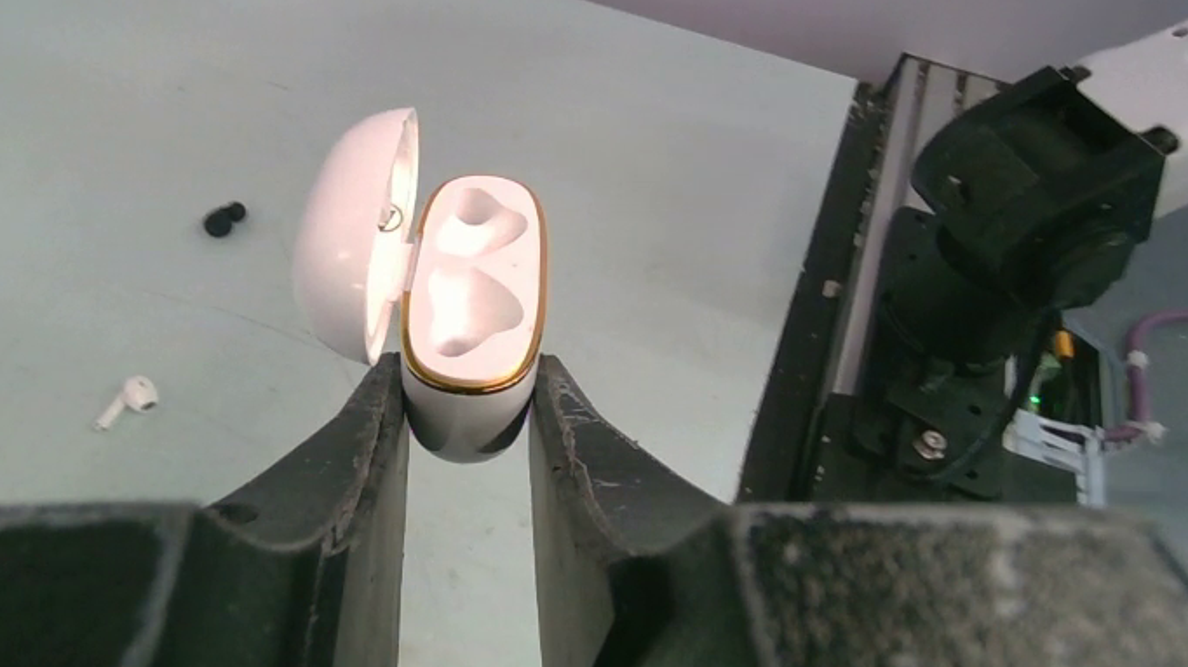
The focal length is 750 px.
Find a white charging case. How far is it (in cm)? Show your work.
Location: (460, 274)
Opposite edges: (308, 203), (537, 359)
Apparent size = √((537 − 308)² + (359 − 203)²) = 277 px
Real size ≈ 4.2 cm
Depth = focal length × real size ÷ apparent size = 750 × 4.2 ÷ 277 = 11.4 cm
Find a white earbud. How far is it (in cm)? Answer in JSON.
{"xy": [138, 392], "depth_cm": 36.9}
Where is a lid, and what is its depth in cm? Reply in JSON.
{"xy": [352, 251], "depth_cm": 10.8}
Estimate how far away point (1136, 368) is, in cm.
40.2
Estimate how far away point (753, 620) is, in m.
0.036
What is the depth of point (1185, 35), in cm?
30.6
